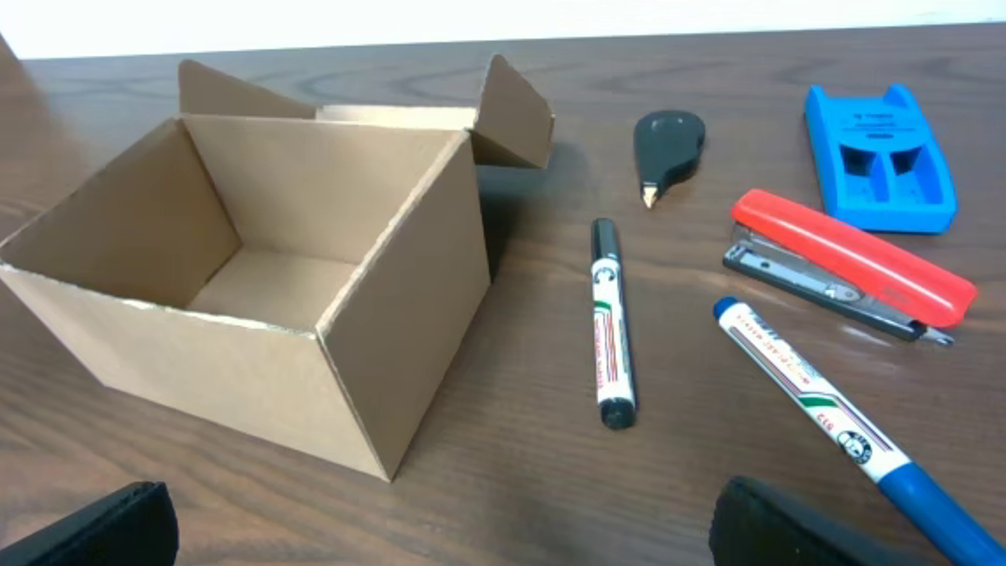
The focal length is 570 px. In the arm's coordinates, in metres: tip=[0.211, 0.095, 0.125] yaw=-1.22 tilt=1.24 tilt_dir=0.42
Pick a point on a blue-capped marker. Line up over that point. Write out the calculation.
Blue-capped marker: pixel (968, 545)
Where the gripper would land: below the image
Error right in the image: about 0.153 m
Error up in the image: about 0.039 m
Image right, in the arm's axes = (cos(yaw), sin(yaw)) = (cos(-1.22), sin(-1.22)) = (0.344, -0.939)
Image up, in the arm's axes = (-sin(yaw), cos(yaw)) = (0.939, 0.344)
Move = error right * image right + error up * image up = 0.153 * (0.344, -0.939) + 0.039 * (0.939, 0.344) = (0.089, -0.130) m
Target = tip + move = (0.211, 0.095) + (0.089, -0.130) = (0.300, -0.035) m
Distance to move = sqrt(0.089^2 + (-0.130)^2) = 0.158 m
Lined up before the move (within 0.02 m)? 0.158 >= 0.02, so no
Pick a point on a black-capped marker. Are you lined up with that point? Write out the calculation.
Black-capped marker: pixel (616, 396)
Where the gripper would land: below the image
Error right in the image: about 0.055 m
Error up in the image: about 0.111 m
Image right, in the arm's axes = (cos(yaw), sin(yaw)) = (cos(-1.22), sin(-1.22)) = (0.344, -0.939)
Image up, in the arm's axes = (-sin(yaw), cos(yaw)) = (0.939, 0.344)
Move = error right * image right + error up * image up = 0.055 * (0.344, -0.939) + 0.111 * (0.939, 0.344) = (0.123, -0.013) m
Target = tip + move = (0.211, 0.095) + (0.123, -0.013) = (0.334, 0.082) m
Distance to move = sqrt(0.123^2 + (-0.013)^2) = 0.124 m
Lined up (within 0.02 m)? 0.124 >= 0.02, so no
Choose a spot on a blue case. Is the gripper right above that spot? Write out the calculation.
Blue case: pixel (878, 157)
Where the gripper would land: below the image
Error right in the image: about 0.227 m
Error up in the image: about 0.245 m
Image right, in the arm's axes = (cos(yaw), sin(yaw)) = (cos(-1.22), sin(-1.22)) = (0.344, -0.939)
Image up, in the arm's axes = (-sin(yaw), cos(yaw)) = (0.939, 0.344)
Move = error right * image right + error up * image up = 0.227 * (0.344, -0.939) + 0.245 * (0.939, 0.344) = (0.308, -0.129) m
Target = tip + move = (0.211, 0.095) + (0.308, -0.129) = (0.519, -0.034) m
Distance to move = sqrt(0.308^2 + (-0.129)^2) = 0.334 m
Lined up (within 0.02 m)? 0.334 >= 0.02, so no
